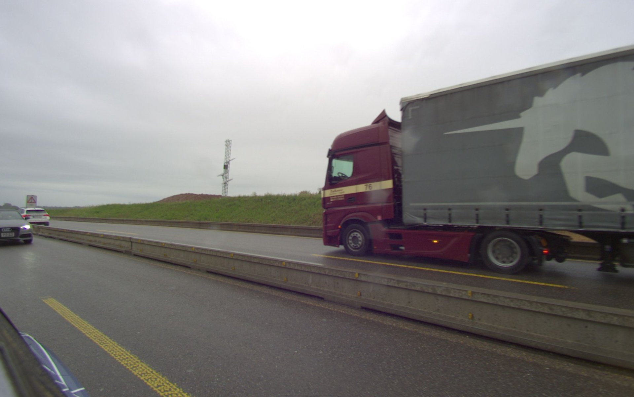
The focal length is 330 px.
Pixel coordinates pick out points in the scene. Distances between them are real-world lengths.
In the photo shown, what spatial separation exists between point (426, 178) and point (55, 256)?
10.9 meters

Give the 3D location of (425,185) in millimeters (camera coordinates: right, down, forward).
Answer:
(2722, -282, 7943)

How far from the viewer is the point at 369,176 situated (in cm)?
900

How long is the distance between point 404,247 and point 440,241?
0.94 meters

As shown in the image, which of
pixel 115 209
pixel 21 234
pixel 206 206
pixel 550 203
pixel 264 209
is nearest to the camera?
pixel 550 203

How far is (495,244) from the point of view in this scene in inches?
273

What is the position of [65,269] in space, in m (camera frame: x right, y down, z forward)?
(-5.83, 1.66, 7.78)

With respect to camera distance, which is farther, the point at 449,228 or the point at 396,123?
the point at 396,123

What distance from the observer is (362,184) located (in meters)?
9.18

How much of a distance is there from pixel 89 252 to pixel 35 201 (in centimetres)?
5756

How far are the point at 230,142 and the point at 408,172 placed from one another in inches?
1899

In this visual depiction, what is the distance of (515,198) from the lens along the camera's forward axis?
6.75m

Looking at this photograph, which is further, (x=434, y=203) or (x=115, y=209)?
(x=115, y=209)

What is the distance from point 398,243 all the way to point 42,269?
28.7 ft

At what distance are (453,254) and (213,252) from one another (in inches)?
274

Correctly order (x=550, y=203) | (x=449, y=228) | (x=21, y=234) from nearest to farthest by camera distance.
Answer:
1. (x=550, y=203)
2. (x=449, y=228)
3. (x=21, y=234)

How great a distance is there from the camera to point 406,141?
8.29 metres

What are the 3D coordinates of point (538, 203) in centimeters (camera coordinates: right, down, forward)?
(442, 12, 644)

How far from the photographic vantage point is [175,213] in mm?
37406

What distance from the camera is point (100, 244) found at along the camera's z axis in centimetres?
1166

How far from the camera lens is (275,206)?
29416 millimetres

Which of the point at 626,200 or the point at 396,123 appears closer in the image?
the point at 626,200

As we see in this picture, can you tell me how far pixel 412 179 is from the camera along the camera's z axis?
26.8 ft
